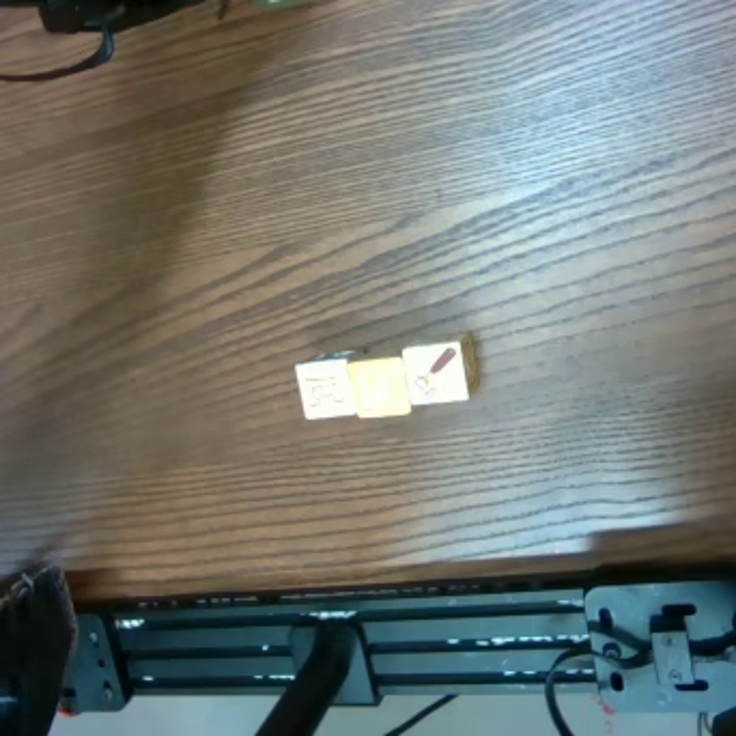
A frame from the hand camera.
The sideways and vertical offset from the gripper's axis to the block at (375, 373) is 1 inch to the left and 4 inches down.
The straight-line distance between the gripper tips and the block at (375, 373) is 10 inches.
